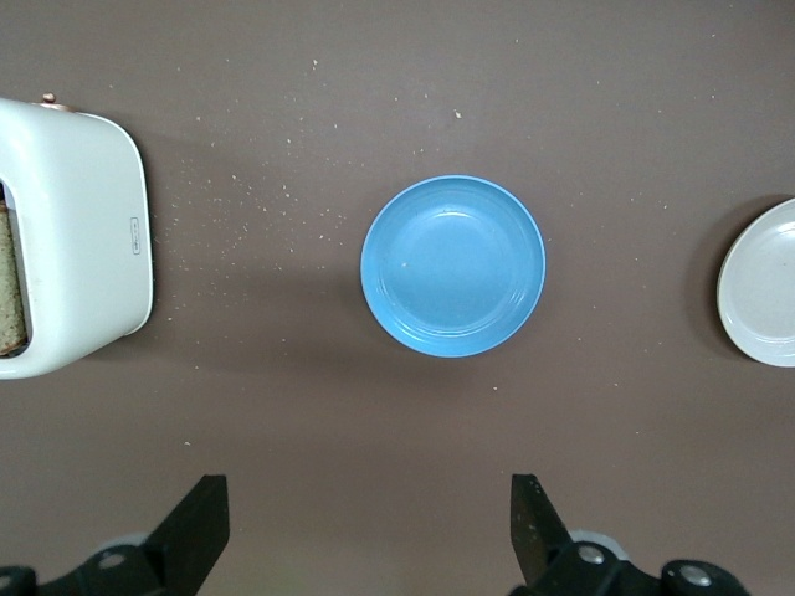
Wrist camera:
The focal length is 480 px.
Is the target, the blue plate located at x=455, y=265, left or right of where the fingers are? right
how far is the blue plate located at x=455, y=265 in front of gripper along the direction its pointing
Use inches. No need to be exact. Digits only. 15
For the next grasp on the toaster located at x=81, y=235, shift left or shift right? left
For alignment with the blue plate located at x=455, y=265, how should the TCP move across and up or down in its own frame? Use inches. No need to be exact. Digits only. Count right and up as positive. [3, 3]
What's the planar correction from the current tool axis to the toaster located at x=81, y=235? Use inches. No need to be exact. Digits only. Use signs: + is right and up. [-10, 4]
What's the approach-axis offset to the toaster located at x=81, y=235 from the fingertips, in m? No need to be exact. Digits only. 0.24
